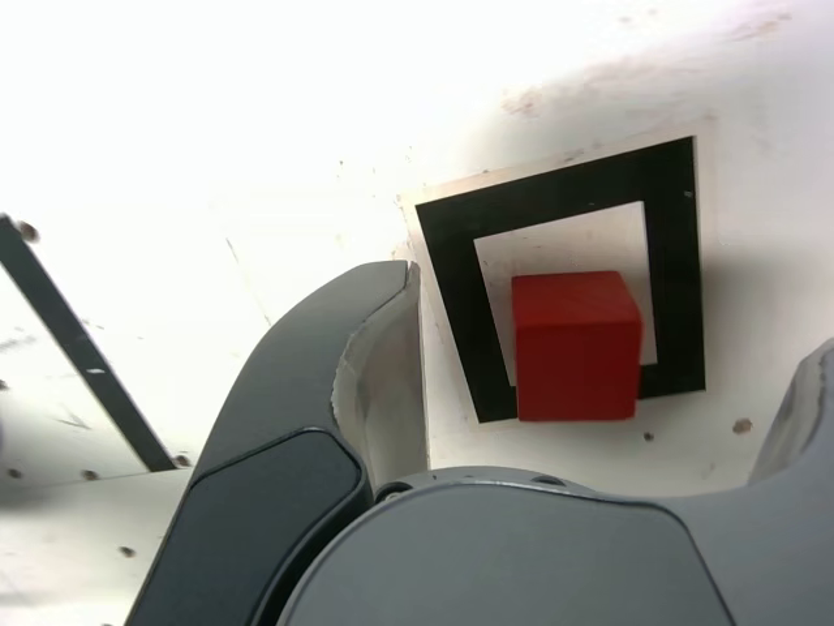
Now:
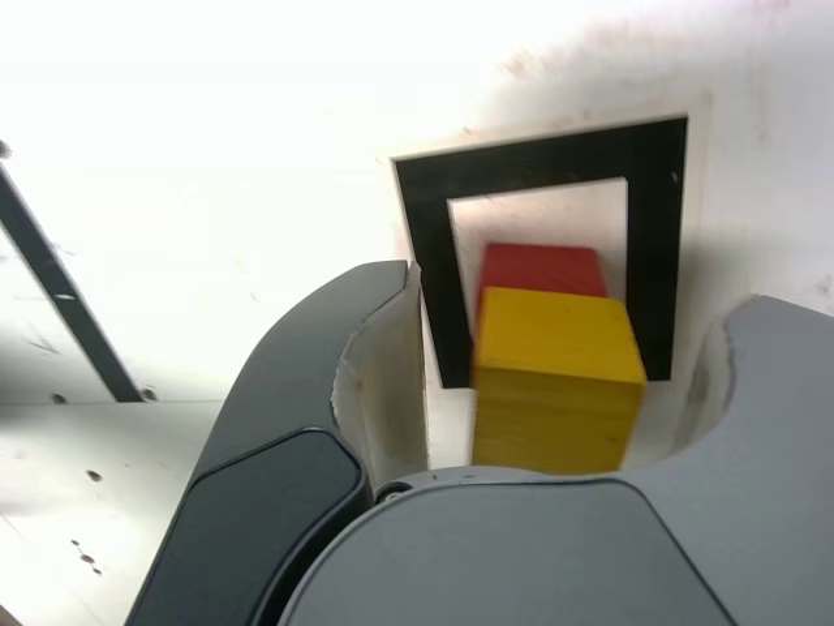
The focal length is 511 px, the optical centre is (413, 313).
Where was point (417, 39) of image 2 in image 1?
[430, 92]
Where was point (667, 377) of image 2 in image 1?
[702, 387]
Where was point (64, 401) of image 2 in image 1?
[95, 476]
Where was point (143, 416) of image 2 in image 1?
[176, 484]
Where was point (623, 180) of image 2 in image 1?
[640, 204]
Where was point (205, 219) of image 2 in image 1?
[233, 281]
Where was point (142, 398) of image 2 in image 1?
[175, 465]
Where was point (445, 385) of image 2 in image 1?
[480, 420]
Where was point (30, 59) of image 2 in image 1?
[62, 147]
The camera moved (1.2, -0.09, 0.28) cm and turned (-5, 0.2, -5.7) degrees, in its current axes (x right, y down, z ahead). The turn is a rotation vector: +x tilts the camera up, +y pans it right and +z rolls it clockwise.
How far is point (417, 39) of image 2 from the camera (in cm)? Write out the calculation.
Match in image 1: (430, 92)
Lens distortion: small
With the camera's turn undone = (430, 92) rotated by (5, -0.2, 5.7) degrees = (454, 40)
Disparity in x = 454 − 417 = 37 px
Pixels from centre = 454 − 413 = 41 px
Depth = (focal length × move right − pixels from centre × move ahead) / disparity = (511 × 1.2 − 41 × 0.28) / 37 = (613.2 − 11.48) / 37 = 601.72 / 37 = 16.3 cm
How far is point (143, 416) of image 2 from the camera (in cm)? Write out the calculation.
Match in image 1: (176, 484)
Lens distortion: small
With the camera's turn undone = (176, 484) rotated by (5, -0.2, 5.7) degrees = (166, 412)
Disparity in x = 166 − 143 = 23 px
Pixels from centre = 166 − 413 = -247 px
Depth = (focal length × move right − pixels from centre × move ahead) / disparity = (511 × 1.2 − (-247) × 0.28) / 23 = (613.2 − (-69.16)) / 23 = 682.36 / 23 = 29.7 cm
